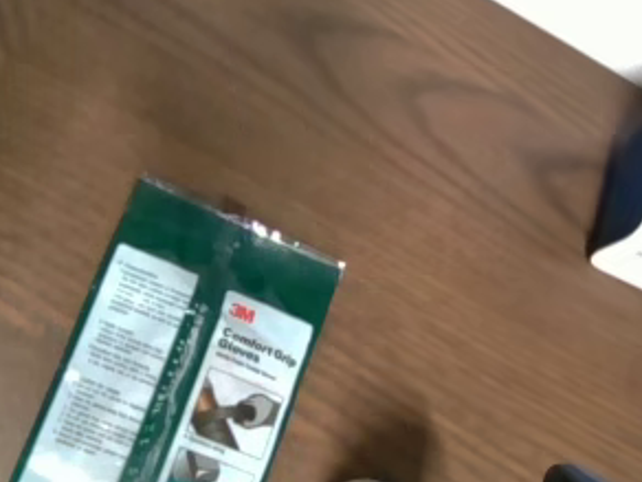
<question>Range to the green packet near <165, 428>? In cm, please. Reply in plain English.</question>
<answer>From the viewpoint of this photo, the green packet near <165, 428> is 39.6 cm away.</answer>
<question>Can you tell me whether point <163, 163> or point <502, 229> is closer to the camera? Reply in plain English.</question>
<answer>Measured from the camera, the closer of point <163, 163> and point <502, 229> is point <163, 163>.</answer>
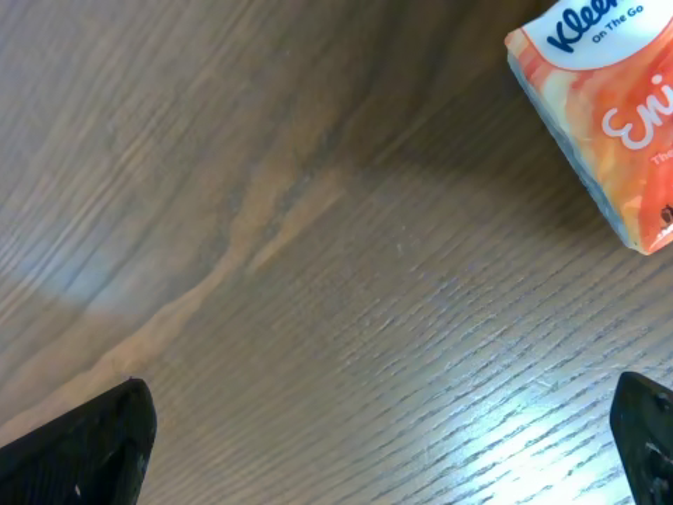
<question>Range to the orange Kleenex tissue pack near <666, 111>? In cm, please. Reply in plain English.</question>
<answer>From the viewpoint of this photo, the orange Kleenex tissue pack near <666, 111> is 10.4 cm away.</answer>
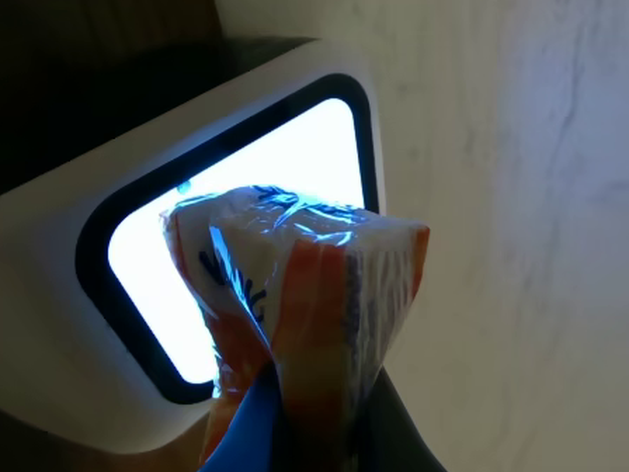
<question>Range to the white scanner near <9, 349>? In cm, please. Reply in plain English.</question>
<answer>From the viewpoint of this photo, the white scanner near <9, 349> is 10.1 cm away.</answer>
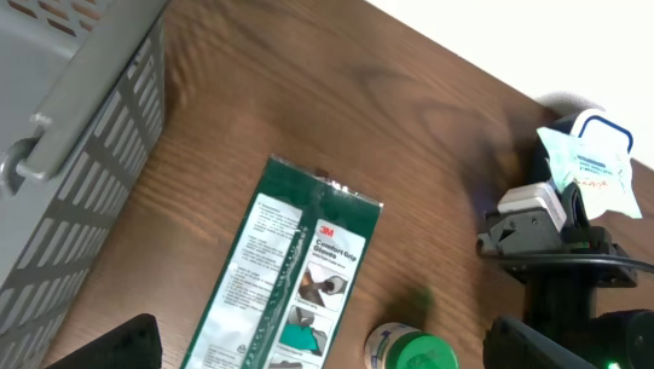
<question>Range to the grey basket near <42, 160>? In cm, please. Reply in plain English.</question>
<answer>From the viewpoint of this photo, the grey basket near <42, 160> is 13.3 cm away.</answer>
